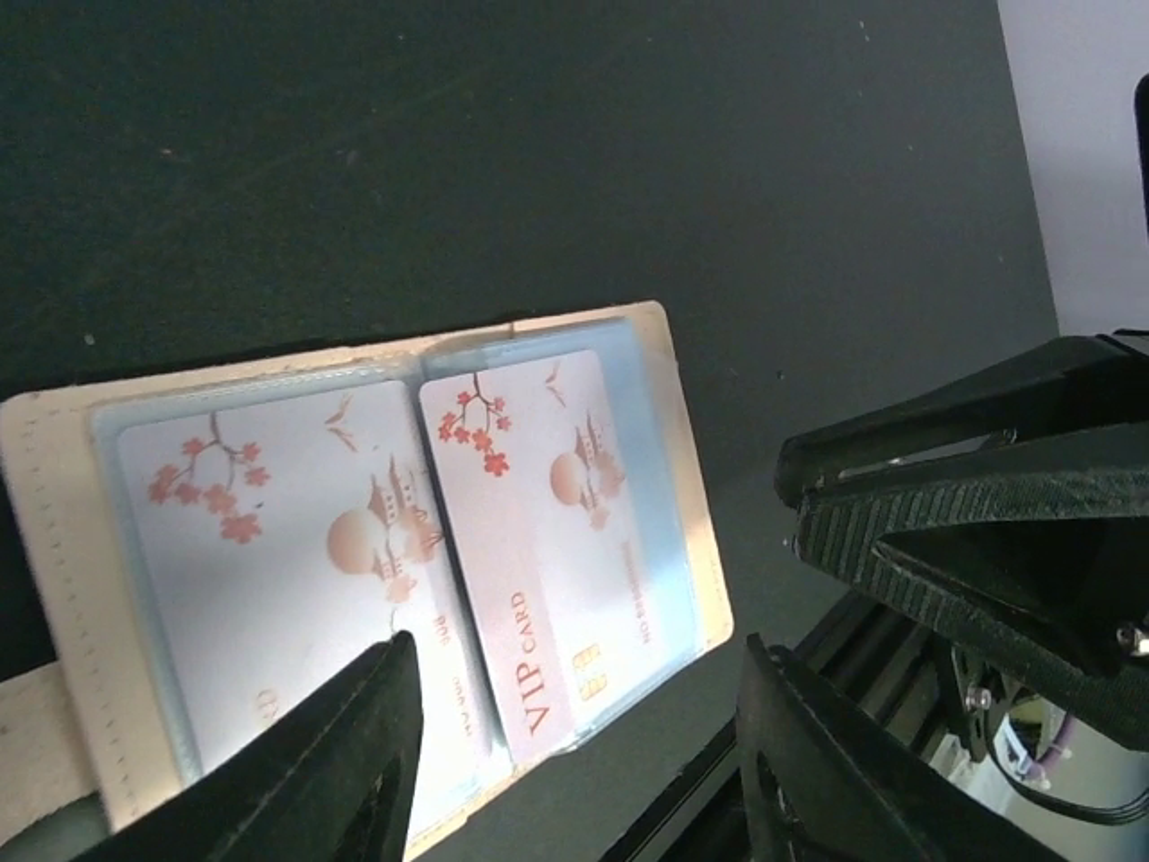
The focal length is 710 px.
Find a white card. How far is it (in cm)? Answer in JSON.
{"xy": [284, 516], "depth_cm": 13.0}
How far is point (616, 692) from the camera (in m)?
0.182
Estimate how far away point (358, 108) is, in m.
0.152
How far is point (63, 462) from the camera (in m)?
0.111
